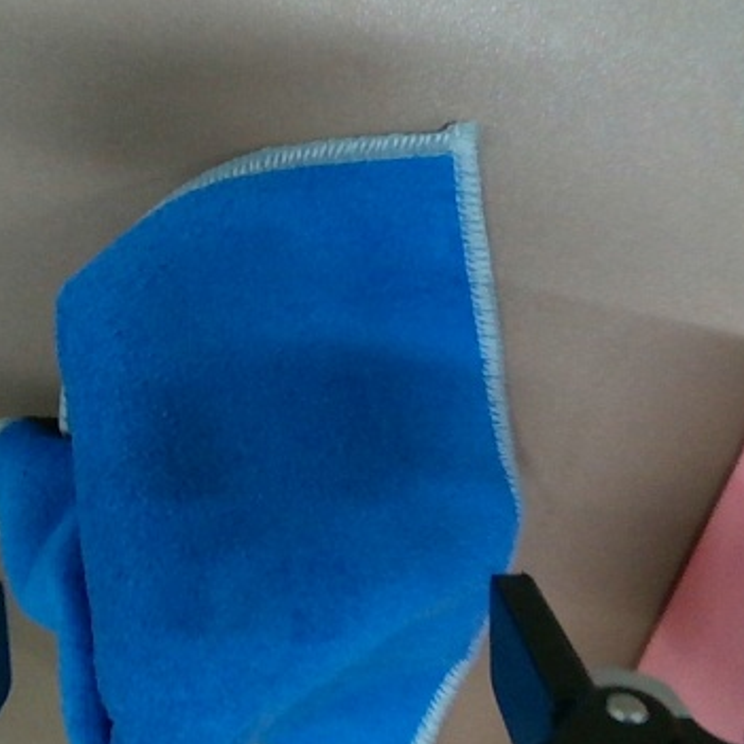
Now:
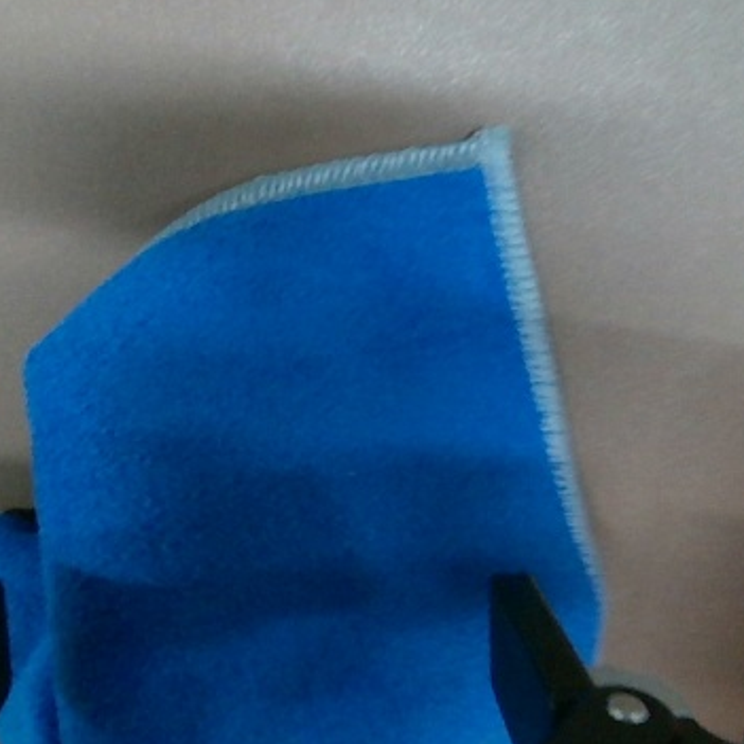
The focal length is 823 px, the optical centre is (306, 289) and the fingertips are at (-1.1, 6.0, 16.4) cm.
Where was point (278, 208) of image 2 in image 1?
[280, 176]
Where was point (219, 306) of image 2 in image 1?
[226, 255]
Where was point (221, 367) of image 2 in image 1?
[225, 307]
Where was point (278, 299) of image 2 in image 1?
[275, 253]
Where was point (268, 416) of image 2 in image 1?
[262, 349]
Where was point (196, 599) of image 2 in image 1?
[201, 491]
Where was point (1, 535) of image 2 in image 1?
[25, 437]
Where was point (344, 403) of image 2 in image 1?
[326, 340]
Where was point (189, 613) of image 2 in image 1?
[195, 502]
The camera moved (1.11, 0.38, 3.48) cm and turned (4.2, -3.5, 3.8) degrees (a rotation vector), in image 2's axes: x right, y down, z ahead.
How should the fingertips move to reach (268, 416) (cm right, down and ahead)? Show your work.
Match in image 1: (262, 349)
Lens distortion: small
Without the rotation = (262, 349) rotated by (-4.2, 3.5, -3.8) degrees = (318, 411)
Disparity in x = 318 - 268 = 50 px
Pixels from centre = 318 - 306 = 12 px
Depth = (focal length · move right - pixels from centre · move ahead) / disparity = (823 · 1.11 - 12 · 3.48) / 50 = (913.53 - 41.76) / 50 = 871.77 / 50 = 17.4 cm
Right of the camera = (x - centre x) · depth / focal length = (268 - 306) · 17.4 / 823 = -0.8 cm
Down from the camera = (y - centre y) · depth / focal length = (416 - 289) · 17.4 / 823 = 2.7 cm
Offset = (right, down, depth) - fingertips = (-0.8, 2.7, 17.4) - (-1.1, 6.0, 16.4) = (0.3, -3.3, 1.0) cm
Would closing now pinch that exact spot? no
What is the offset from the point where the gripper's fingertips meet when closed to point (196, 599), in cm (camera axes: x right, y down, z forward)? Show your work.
Match in image 1: (201, 491)
Lens distortion: small
Without the rotation = (201, 491) rotated by (-4.2, 3.5, -3.8) degrees = (266, 560)
Disparity in x = 266 - 196 = 70 px
Pixels from centre = 266 - 306 = -40 px
Depth = (focal length · move right - pixels from centre · move ahead) / disparity = (823 · 1.11 - (-40) · 3.48) / 70 = (913.53 - (-139.2)) / 70 = 1052.73 / 70 = 15.0 cm
Right of the camera = (x - centre x) · depth / focal length = (196 - 306) · 15.0 / 823 = -2.0 cm
Down from the camera = (y - centre y) · depth / focal length = (599 - 289) · 15.0 / 823 = 5.7 cm
Offset = (right, down, depth) - fingertips = (-2.0, 5.7, 15.0) - (-1.1, 6.0, 16.4) = (-0.9, -0.3, -1.4) cm
Would closing now pinch that exact spot? yes
